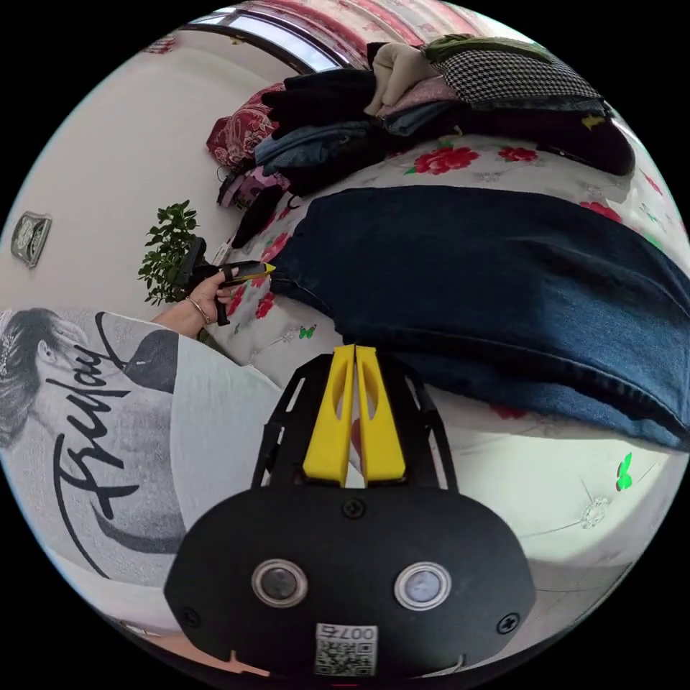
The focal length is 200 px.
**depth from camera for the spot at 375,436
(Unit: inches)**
2.7 in

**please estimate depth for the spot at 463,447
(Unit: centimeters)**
15.4 cm

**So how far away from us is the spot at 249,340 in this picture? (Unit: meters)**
0.467 m

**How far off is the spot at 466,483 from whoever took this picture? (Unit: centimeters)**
13.8 cm

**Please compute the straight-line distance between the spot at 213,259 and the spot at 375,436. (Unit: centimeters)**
144.6 cm

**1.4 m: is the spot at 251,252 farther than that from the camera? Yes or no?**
no

